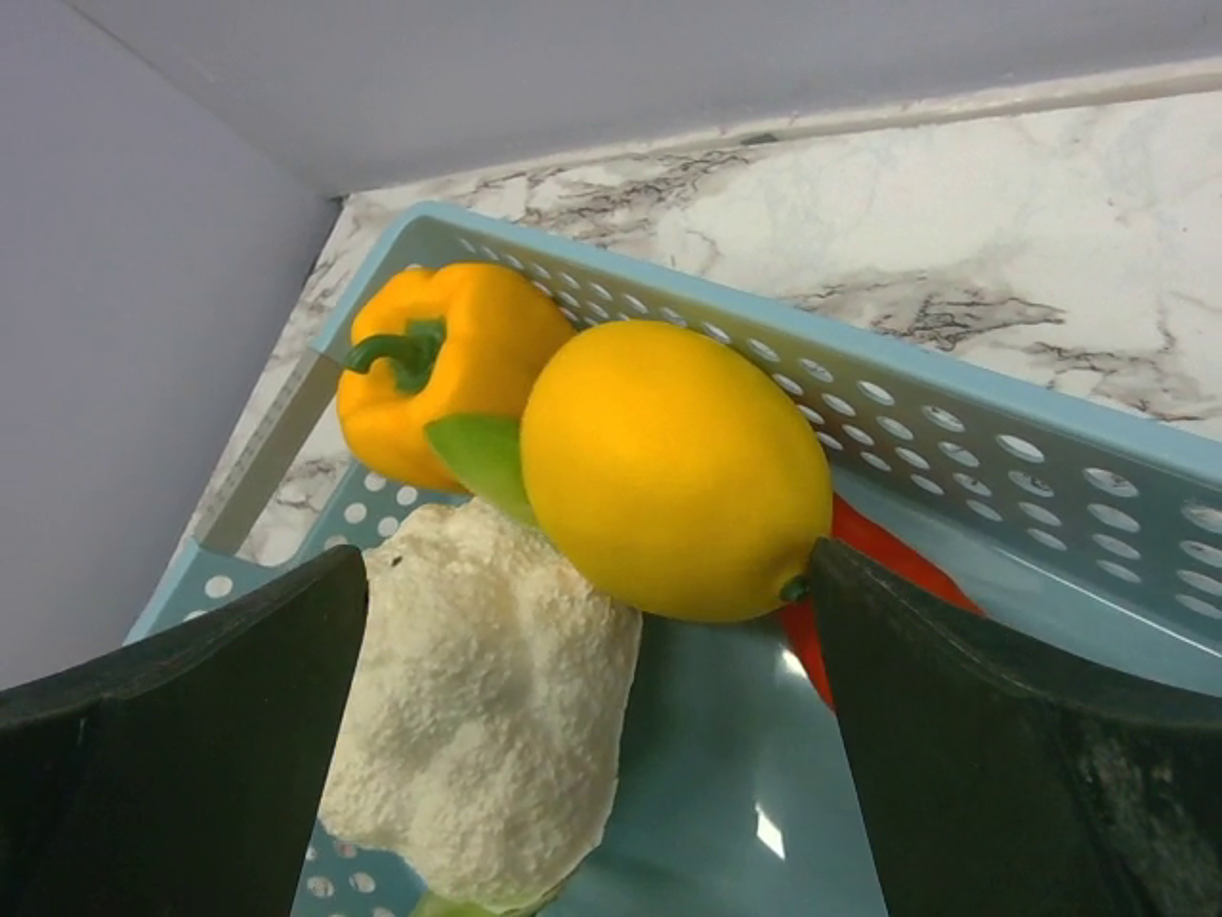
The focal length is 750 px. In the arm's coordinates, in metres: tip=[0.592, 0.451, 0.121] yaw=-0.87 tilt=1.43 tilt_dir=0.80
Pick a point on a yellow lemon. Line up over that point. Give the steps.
Yellow lemon: at (676, 476)
Where the gripper would land: (608, 574)
Error right in the image: about 0.024 m
Error up in the image: about 0.010 m
Image right, in the arm's axes = (cos(yaw), sin(yaw)) = (cos(-0.87), sin(-0.87)) = (0.645, -0.764)
Image up, in the arm's axes = (-sin(yaw), cos(yaw)) = (0.764, 0.645)
Move = error right * image right + error up * image up = 0.024 * (0.645, -0.764) + 0.010 * (0.764, 0.645) = (0.023, -0.012) m
Goal = tip + move = (0.592, 0.451) + (0.023, -0.012) = (0.615, 0.439) m
Distance to move = sqrt(0.023^2 + (-0.012)^2) = 0.026 m
Lined up before moving (within 0.02 m)? 0.026 >= 0.02, so no
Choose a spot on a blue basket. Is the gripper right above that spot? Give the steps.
Blue basket: at (1072, 511)
Where the gripper would land: (608, 574)
Error right in the image: about 0.083 m
Error up in the image: about 0.004 m
Image right, in the arm's axes = (cos(yaw), sin(yaw)) = (cos(-0.87), sin(-0.87)) = (0.645, -0.764)
Image up, in the arm's axes = (-sin(yaw), cos(yaw)) = (0.764, 0.645)
Move = error right * image right + error up * image up = 0.083 * (0.645, -0.764) + 0.004 * (0.764, 0.645) = (0.057, -0.061) m
Goal = tip + move = (0.592, 0.451) + (0.057, -0.061) = (0.649, 0.390) m
Distance to move = sqrt(0.057^2 + (-0.061)^2) = 0.083 m
Lined up (within 0.02 m)? 0.083 >= 0.02, so no
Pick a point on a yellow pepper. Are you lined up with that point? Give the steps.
Yellow pepper: at (455, 339)
Where the gripper would land: (608, 574)
Error right in the image: about -0.052 m
Error up in the image: about 0.084 m
Image right, in the arm's axes = (cos(yaw), sin(yaw)) = (cos(-0.87), sin(-0.87)) = (0.645, -0.764)
Image up, in the arm's axes = (-sin(yaw), cos(yaw)) = (0.764, 0.645)
Move = error right * image right + error up * image up = -0.052 * (0.645, -0.764) + 0.084 * (0.764, 0.645) = (0.031, 0.094) m
Goal = tip + move = (0.592, 0.451) + (0.031, 0.094) = (0.623, 0.545) m
Distance to move = sqrt(0.031^2 + 0.094^2) = 0.099 m
Lined up (within 0.02 m)? 0.099 >= 0.02, so no
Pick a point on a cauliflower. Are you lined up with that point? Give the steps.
Cauliflower: at (478, 746)
Where the gripper would land: (608, 574)
Error right in the image: about -0.042 m
Error up in the image: about -0.028 m
Image right, in the arm's axes = (cos(yaw), sin(yaw)) = (cos(-0.87), sin(-0.87)) = (0.645, -0.764)
Image up, in the arm's axes = (-sin(yaw), cos(yaw)) = (0.764, 0.645)
Move = error right * image right + error up * image up = -0.042 * (0.645, -0.764) + (-0.028) * (0.764, 0.645) = (-0.048, 0.014) m
Goal = tip + move = (0.592, 0.451) + (-0.048, 0.014) = (0.544, 0.465) m
Distance to move = sqrt((-0.048)^2 + 0.014^2) = 0.050 m
Lined up (within 0.02 m)? 0.050 >= 0.02, so no
